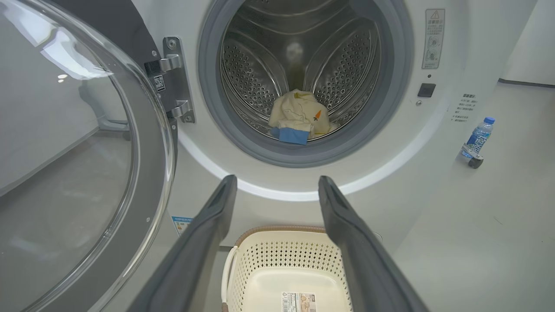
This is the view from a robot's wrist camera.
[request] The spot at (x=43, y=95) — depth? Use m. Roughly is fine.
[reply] 0.16m.
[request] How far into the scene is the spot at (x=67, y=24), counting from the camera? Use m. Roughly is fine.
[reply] 0.16m.
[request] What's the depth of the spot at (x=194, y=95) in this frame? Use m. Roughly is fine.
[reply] 0.35m.
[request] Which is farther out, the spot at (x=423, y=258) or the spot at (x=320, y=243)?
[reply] The spot at (x=423, y=258).
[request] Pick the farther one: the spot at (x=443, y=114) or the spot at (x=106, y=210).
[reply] The spot at (x=443, y=114).
